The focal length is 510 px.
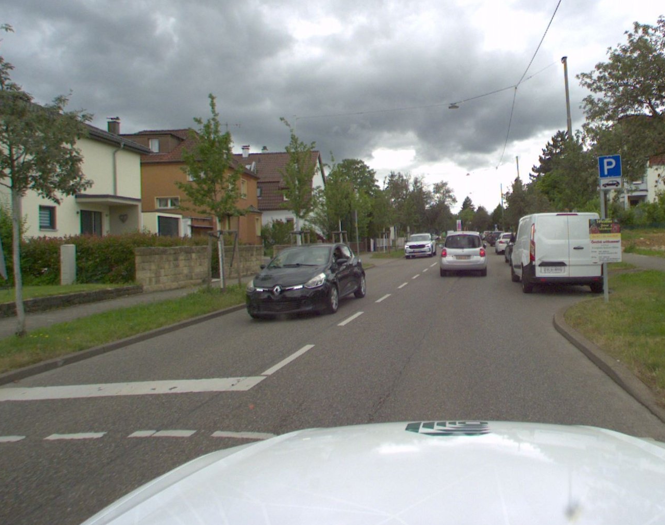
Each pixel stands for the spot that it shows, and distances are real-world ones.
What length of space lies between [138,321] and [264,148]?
45.5m

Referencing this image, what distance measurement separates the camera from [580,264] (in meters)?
10.9

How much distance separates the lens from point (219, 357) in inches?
283

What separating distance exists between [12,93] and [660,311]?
1056 centimetres

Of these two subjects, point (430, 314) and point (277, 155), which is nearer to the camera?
point (430, 314)

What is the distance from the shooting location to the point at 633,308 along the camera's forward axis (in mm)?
7902

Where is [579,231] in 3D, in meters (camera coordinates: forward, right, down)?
(10.89, 5.77, -0.68)

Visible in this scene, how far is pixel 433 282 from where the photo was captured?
50.9 ft

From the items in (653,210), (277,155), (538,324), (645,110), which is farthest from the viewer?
(277,155)

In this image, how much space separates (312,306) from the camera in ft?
33.5

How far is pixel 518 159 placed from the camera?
57.8 m

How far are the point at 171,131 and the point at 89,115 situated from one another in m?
33.5

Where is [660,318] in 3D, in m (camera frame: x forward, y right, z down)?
(6.88, 4.95, 0.88)

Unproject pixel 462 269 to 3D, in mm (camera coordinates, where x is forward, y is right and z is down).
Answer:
(16422, 4397, 261)

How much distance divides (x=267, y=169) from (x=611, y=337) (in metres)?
47.6

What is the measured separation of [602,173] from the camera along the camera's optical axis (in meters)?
8.85

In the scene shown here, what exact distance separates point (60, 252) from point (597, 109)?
50.5 feet

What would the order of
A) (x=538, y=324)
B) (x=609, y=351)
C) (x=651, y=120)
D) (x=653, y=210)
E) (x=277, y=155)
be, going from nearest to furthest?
(x=609, y=351) → (x=538, y=324) → (x=651, y=120) → (x=653, y=210) → (x=277, y=155)

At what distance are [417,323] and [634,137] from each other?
19.2 feet

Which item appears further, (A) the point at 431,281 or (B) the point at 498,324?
(A) the point at 431,281

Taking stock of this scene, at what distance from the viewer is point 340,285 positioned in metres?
11.1

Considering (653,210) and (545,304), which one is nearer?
(545,304)

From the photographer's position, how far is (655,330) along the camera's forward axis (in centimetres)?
608
